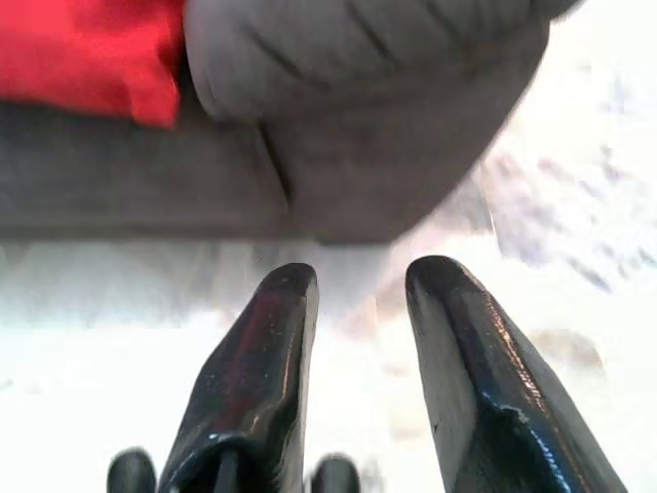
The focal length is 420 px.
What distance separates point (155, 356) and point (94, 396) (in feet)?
0.38

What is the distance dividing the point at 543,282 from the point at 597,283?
9.2 centimetres

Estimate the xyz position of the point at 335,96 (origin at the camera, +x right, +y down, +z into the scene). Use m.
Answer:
(0.005, -0.091, 0.266)

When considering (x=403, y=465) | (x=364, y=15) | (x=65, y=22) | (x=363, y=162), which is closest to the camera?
(x=364, y=15)

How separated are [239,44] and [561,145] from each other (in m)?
0.76

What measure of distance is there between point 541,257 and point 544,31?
1.901ft

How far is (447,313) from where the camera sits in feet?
0.24

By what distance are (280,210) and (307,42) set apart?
25.3cm

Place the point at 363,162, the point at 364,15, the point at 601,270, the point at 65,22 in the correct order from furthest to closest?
the point at 601,270, the point at 363,162, the point at 65,22, the point at 364,15

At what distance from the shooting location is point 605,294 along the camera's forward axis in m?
0.71

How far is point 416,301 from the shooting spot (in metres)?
0.09

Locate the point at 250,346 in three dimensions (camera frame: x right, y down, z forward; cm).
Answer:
(-1.2, 1.6, 6.4)

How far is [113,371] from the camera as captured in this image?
2.323 ft

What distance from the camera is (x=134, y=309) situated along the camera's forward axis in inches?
29.62

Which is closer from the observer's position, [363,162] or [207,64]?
[207,64]

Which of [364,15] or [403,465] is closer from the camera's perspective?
[364,15]

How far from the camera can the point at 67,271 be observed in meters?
0.81

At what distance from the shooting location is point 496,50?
241 mm

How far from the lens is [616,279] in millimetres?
717

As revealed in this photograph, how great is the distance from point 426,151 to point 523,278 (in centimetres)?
47.1

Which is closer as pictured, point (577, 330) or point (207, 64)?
point (207, 64)

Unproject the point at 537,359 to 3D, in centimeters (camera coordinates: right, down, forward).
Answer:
(3.3, 1.9, 6.4)

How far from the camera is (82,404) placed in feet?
2.27
